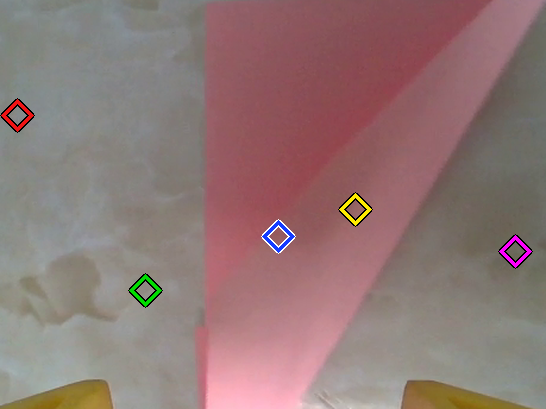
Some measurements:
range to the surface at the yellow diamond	13.7 centimetres
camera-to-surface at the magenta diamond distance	12.9 centimetres
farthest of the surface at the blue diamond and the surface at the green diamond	the surface at the green diamond
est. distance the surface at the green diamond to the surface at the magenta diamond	11.9 centimetres
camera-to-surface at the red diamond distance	17.5 centimetres
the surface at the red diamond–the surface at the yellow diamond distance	13.2 centimetres
